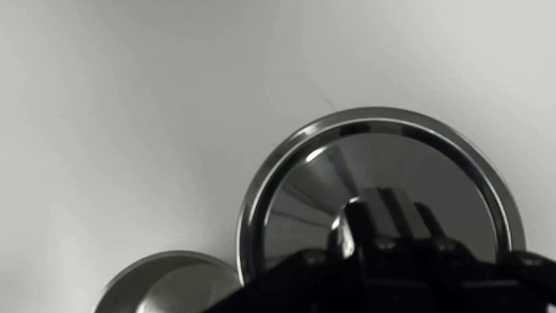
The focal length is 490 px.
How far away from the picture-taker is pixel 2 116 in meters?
0.359

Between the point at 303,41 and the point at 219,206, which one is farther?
the point at 303,41

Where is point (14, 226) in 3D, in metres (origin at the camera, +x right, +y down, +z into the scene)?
(-0.179, 0.048, 0.340)

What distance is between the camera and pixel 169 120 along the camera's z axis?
352 mm

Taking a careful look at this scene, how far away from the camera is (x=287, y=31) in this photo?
363 mm

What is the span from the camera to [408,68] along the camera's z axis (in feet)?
1.153

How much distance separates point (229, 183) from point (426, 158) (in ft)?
0.569

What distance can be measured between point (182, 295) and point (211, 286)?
0.020 meters

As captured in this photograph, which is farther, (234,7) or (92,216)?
(234,7)

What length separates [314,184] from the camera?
0.633 ft

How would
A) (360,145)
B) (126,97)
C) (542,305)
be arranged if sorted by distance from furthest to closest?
(126,97)
(360,145)
(542,305)

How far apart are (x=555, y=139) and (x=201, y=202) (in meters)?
0.245

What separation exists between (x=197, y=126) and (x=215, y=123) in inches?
0.49

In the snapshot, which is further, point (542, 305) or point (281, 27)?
point (281, 27)

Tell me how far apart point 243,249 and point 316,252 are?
0.071m

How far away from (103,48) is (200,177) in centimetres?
12.3

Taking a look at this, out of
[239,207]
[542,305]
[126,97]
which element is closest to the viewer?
[542,305]

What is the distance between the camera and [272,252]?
0.623ft

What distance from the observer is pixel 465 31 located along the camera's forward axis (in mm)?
355

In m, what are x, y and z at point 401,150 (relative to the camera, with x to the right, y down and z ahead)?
(0.049, -0.002, 0.194)

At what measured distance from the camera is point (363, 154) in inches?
7.65

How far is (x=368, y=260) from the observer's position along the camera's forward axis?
0.400 ft

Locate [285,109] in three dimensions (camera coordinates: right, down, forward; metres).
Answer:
(0.005, -0.033, 0.349)
